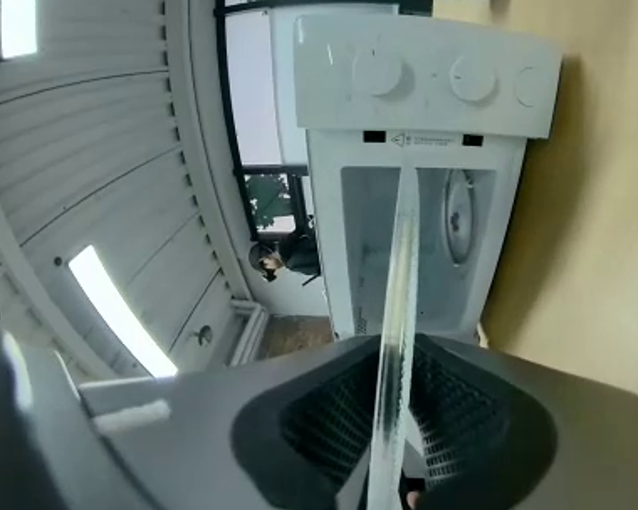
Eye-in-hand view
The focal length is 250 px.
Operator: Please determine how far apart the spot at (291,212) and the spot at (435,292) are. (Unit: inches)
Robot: 106.7 inches
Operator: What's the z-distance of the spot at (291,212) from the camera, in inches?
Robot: 120.2 inches
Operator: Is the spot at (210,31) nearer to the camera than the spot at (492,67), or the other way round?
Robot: the spot at (492,67)
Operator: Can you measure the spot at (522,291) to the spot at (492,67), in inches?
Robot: 10.2 inches
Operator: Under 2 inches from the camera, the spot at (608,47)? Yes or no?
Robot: no
